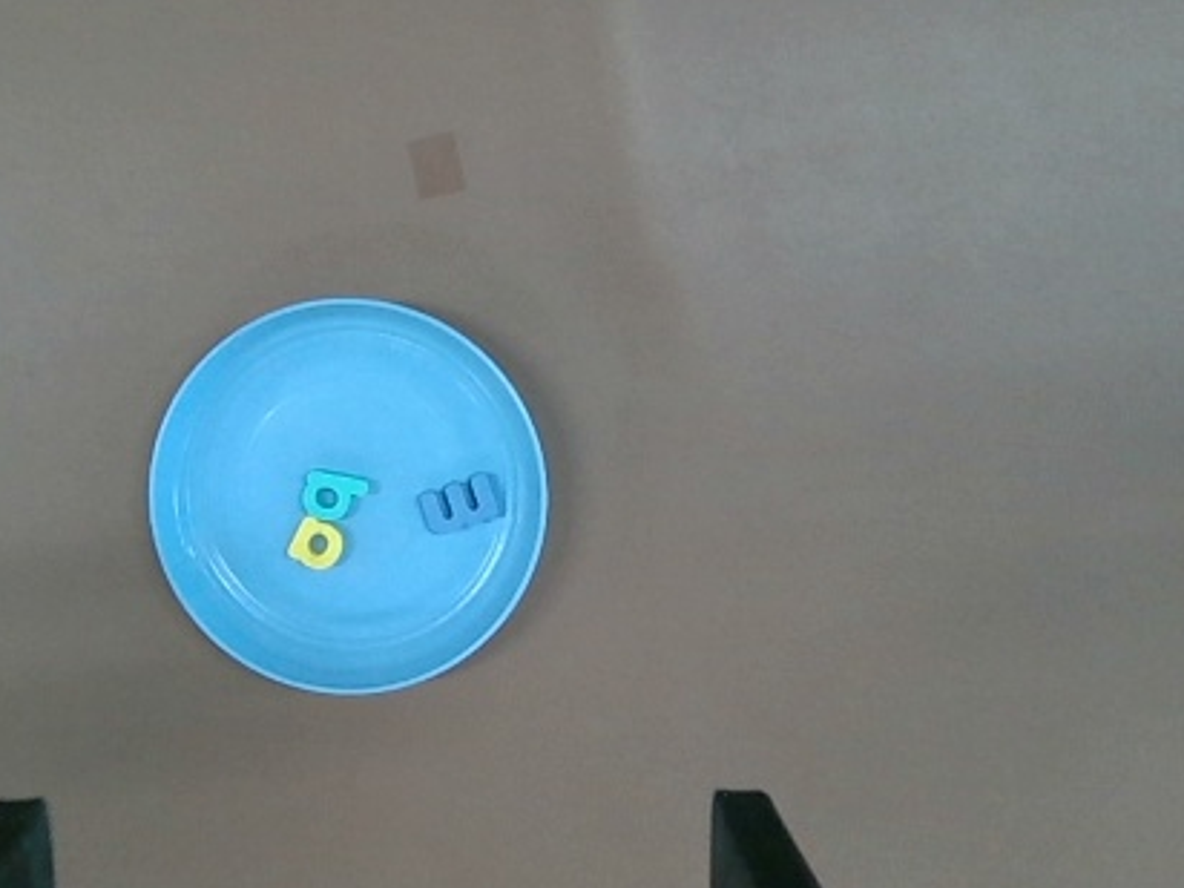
Input: Verify: width of the blue plate > 40 centimetres? Return JSON.
Output: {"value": false}
